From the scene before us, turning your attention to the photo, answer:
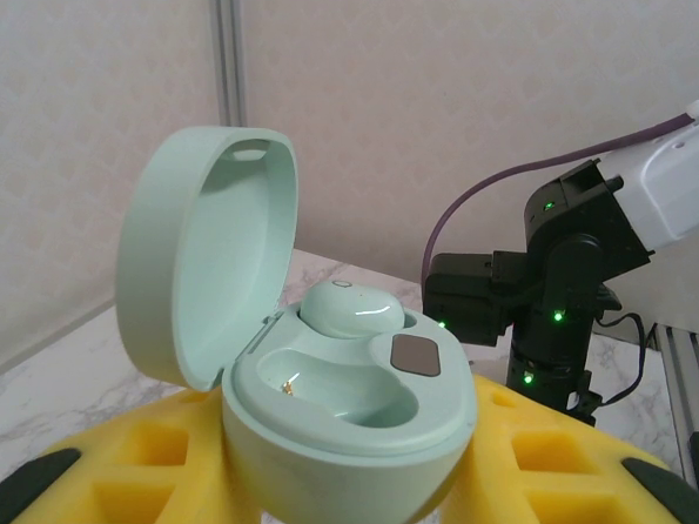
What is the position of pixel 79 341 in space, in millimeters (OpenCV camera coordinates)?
(-342, 100, 572)

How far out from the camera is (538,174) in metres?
0.646

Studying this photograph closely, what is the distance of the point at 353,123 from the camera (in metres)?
0.734

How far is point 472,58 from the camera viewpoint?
617 millimetres

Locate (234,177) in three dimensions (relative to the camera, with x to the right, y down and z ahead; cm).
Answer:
(-2.2, -1.6, 8.6)

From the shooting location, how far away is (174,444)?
0.215 feet

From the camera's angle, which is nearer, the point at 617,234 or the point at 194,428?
the point at 194,428

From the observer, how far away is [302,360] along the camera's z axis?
77 mm

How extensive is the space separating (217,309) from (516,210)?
0.661m

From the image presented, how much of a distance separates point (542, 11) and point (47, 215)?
2.159ft

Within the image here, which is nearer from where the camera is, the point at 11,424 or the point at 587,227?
the point at 587,227

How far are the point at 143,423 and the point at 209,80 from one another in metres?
0.784

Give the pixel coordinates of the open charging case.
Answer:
(348, 416)

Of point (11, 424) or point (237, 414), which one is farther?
point (11, 424)

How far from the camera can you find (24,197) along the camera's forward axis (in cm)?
52.4

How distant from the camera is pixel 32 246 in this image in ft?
1.801

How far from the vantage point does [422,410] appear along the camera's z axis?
0.063 m

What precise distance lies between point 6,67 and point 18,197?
0.458 feet
